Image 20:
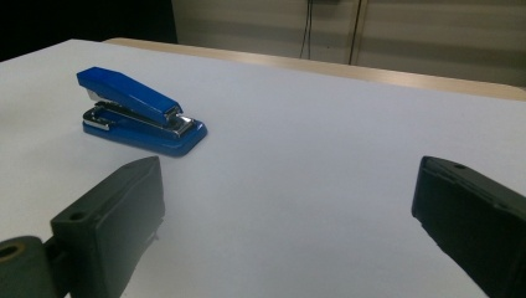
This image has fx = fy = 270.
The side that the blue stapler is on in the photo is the left.
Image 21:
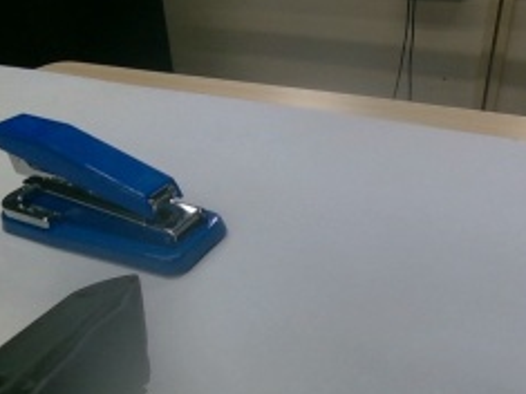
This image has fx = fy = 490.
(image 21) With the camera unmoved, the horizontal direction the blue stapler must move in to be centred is right.
